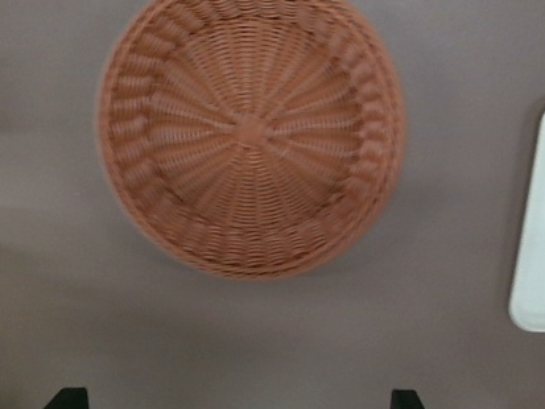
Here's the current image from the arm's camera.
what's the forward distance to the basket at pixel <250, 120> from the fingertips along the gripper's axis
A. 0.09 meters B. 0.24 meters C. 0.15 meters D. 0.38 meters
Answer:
D.
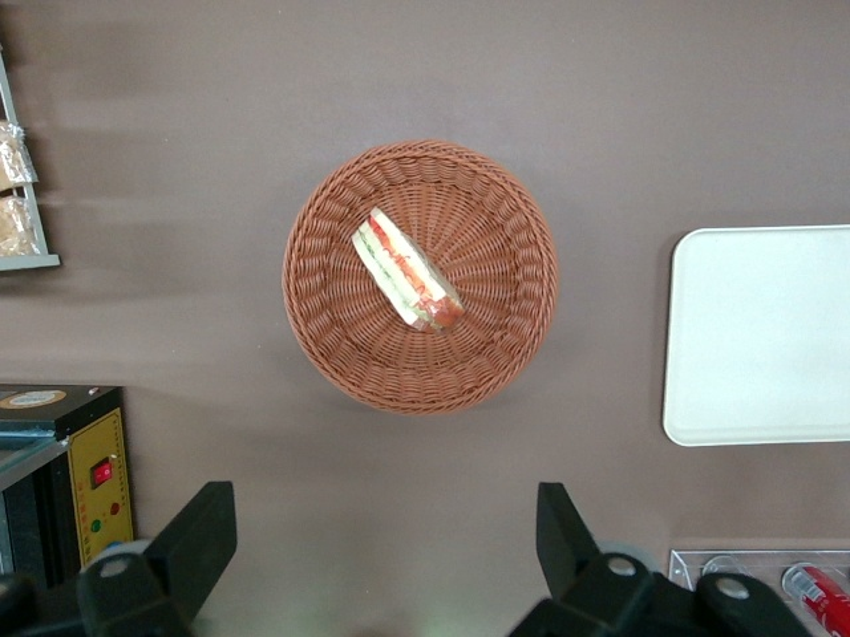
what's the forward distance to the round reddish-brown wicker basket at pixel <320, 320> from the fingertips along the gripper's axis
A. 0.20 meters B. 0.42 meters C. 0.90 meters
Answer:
B.
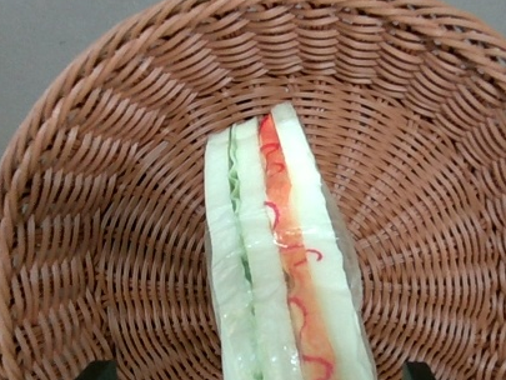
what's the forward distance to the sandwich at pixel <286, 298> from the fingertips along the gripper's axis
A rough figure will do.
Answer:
0.01 meters
